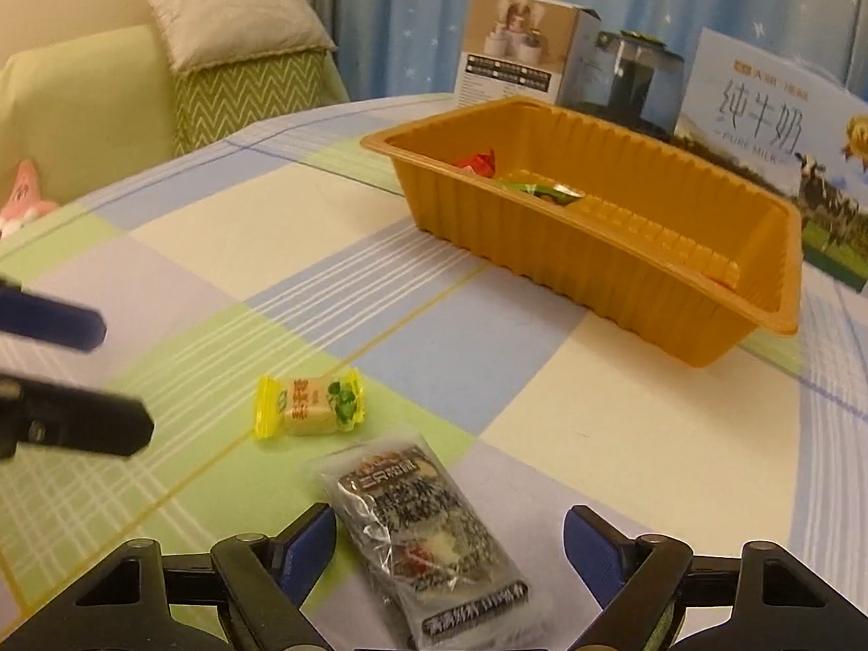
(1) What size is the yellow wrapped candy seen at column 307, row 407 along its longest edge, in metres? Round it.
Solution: Probably 0.05 m.
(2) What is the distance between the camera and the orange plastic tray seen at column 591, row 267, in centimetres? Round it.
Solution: The orange plastic tray seen at column 591, row 267 sits about 26 cm away.
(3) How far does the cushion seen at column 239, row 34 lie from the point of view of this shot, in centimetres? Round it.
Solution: About 87 cm.
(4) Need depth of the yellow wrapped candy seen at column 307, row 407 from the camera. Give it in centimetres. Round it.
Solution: Approximately 19 cm.
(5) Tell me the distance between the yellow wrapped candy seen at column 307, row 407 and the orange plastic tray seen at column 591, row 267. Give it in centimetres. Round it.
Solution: Just about 17 cm.
